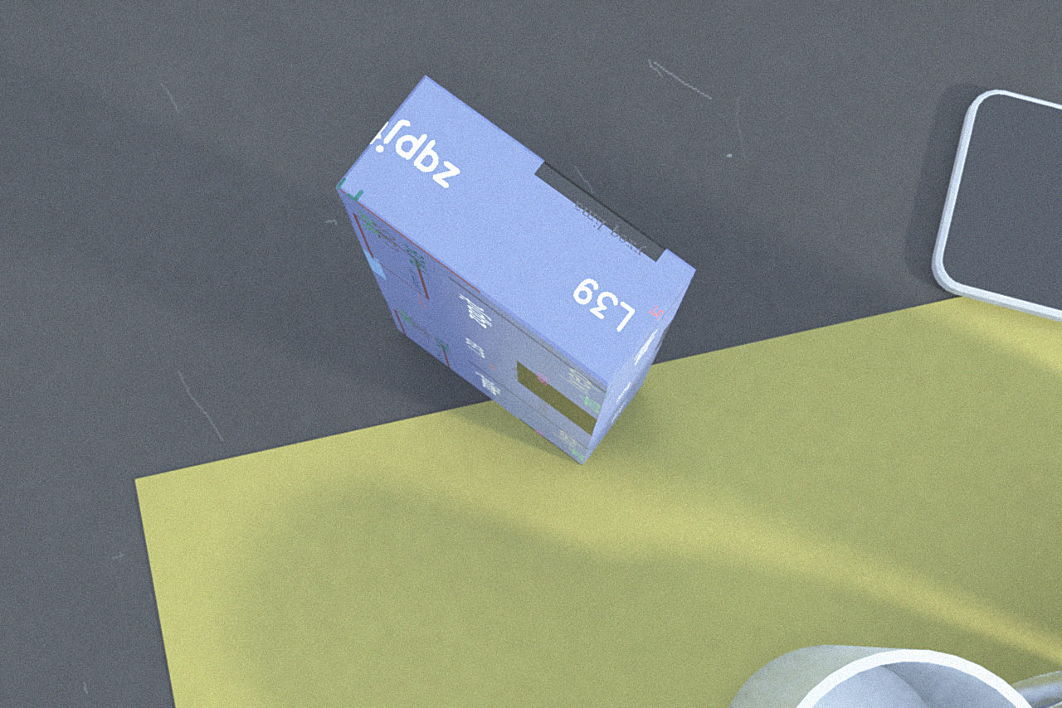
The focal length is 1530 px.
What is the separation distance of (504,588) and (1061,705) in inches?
7.19

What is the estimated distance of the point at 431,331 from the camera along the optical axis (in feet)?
1.55

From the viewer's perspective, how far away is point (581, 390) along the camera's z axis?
379mm

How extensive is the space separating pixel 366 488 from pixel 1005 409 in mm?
221

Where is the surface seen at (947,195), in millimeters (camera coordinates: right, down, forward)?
(146, -56, 535)

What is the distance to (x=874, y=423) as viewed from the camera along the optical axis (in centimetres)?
52.4

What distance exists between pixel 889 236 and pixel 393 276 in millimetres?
201

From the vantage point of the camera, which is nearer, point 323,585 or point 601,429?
point 601,429

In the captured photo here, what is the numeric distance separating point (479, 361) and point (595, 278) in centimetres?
11.4

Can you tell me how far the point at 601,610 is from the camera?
512 mm

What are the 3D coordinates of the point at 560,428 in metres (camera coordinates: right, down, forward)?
(0.009, 0.023, 0.470)

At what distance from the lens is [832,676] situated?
0.40 meters

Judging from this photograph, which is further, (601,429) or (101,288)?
(101,288)

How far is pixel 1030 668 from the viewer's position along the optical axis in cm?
50.9

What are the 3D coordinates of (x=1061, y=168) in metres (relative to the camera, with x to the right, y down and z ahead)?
(0.185, -0.064, 0.531)

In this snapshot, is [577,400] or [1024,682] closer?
[577,400]

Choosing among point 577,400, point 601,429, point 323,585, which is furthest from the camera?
point 323,585

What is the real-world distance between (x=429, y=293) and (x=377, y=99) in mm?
161

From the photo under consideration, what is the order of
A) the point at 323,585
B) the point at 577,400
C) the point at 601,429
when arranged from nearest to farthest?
the point at 577,400 < the point at 601,429 < the point at 323,585

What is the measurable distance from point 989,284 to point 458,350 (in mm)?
189

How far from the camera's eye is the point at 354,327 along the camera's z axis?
53.0 centimetres

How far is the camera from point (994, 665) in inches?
20.05

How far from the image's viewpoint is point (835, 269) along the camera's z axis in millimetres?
534
